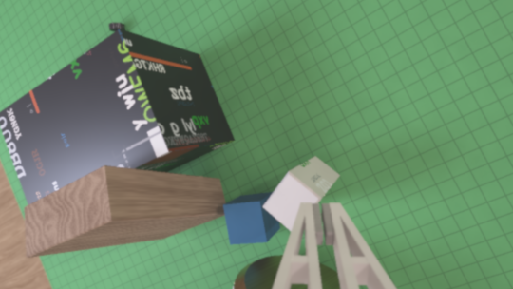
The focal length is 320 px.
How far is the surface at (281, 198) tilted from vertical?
About 90 deg.

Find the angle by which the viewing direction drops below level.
About 67 deg.

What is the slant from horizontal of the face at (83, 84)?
About 0 deg.

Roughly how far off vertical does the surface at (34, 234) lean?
About 75 deg.

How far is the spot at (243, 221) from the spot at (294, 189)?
About 56 mm.

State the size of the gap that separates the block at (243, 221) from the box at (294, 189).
About 15 mm.

